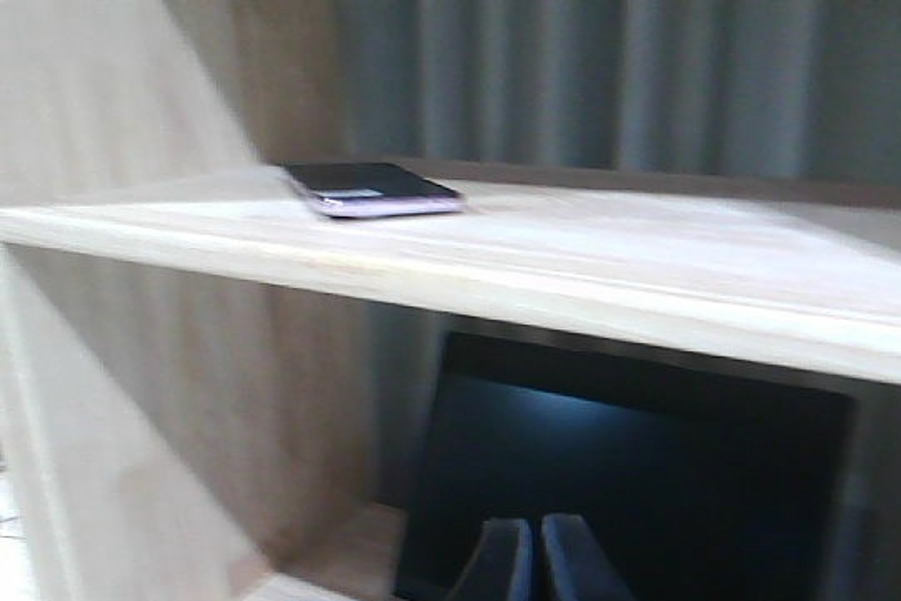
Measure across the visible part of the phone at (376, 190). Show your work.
Real span ≈ 8.9 cm
Opposite edges: (297, 190), (453, 190)
Apparent span = 453 − 297 = 156 px
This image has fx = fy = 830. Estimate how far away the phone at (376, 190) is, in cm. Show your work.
Distance from the camera = focal length × real span / apparent span = 830 × 8.9 / 156 = 47.4 cm
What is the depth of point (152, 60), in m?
0.515
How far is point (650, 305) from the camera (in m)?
0.296
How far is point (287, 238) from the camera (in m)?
0.382
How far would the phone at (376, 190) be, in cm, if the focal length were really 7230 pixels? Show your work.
Distance from the camera = focal length × real span / apparent span = 7230 × 8.9 / 156 = 412.5 cm
